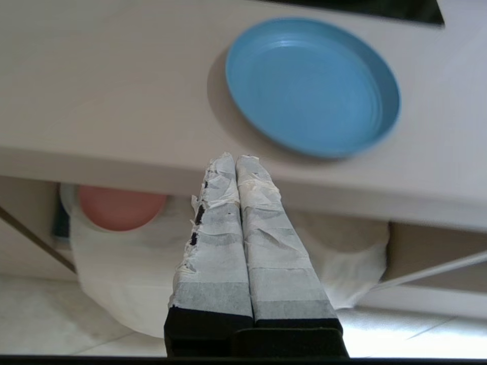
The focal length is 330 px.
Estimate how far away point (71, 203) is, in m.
0.731
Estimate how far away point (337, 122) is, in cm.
37.6
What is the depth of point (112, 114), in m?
0.355
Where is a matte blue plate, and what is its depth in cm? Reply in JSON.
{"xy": [311, 82], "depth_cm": 39.9}
